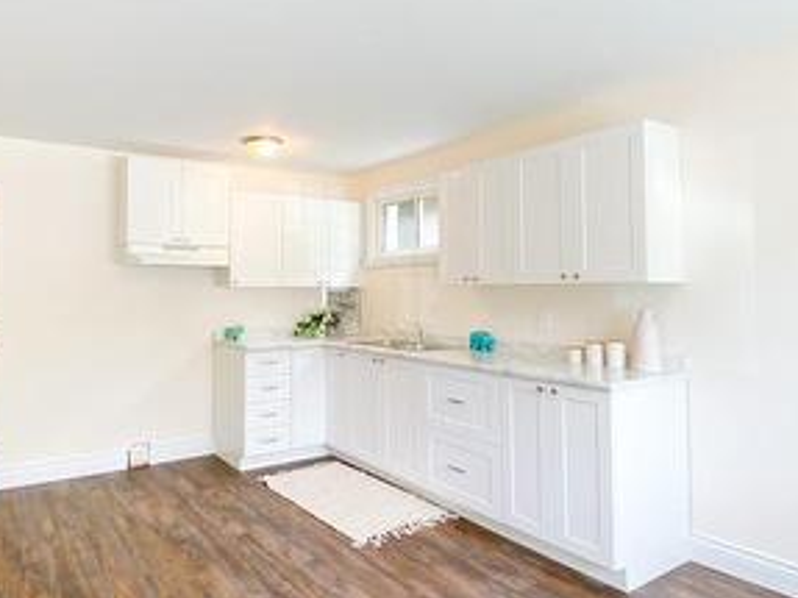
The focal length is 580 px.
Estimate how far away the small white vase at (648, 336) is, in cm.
303.1
